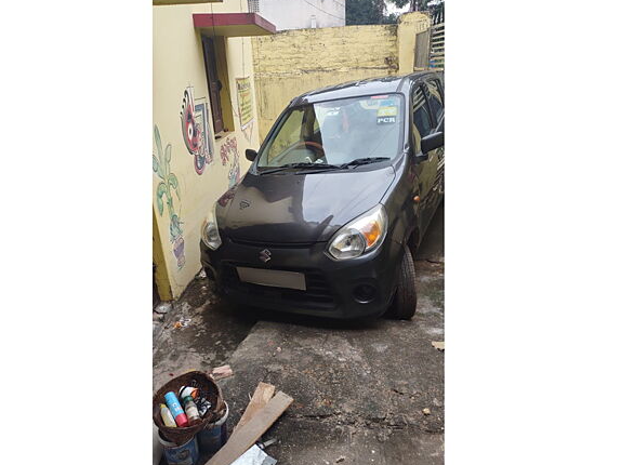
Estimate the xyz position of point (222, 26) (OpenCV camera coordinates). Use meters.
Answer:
(-1.04, -2.44, 5.07)

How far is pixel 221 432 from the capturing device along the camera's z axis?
221cm

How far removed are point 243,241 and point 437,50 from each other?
28.6ft

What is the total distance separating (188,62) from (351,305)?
3.29 metres

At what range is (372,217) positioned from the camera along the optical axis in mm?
3035

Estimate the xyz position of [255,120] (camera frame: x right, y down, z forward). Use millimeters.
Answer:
(-1045, -2139, 8172)

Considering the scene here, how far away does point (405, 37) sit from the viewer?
11412 mm

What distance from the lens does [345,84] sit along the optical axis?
15.2 ft

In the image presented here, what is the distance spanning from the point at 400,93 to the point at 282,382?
2.93m

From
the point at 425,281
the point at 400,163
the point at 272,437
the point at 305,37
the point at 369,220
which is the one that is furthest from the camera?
the point at 305,37

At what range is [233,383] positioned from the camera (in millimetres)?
2790

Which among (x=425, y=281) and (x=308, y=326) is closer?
(x=308, y=326)

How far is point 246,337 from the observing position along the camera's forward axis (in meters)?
3.48

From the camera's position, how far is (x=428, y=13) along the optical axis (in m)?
11.7

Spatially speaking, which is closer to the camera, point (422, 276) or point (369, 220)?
point (369, 220)

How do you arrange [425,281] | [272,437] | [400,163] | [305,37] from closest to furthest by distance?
[272,437], [400,163], [425,281], [305,37]

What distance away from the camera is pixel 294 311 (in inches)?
128

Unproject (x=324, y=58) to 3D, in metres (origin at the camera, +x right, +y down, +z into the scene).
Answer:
(0.36, -4.69, 11.66)

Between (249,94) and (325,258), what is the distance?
553 centimetres

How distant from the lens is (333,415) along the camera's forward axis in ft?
7.97

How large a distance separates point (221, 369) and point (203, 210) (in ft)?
8.22

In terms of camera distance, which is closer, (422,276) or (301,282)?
(301,282)

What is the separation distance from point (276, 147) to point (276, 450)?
2871mm
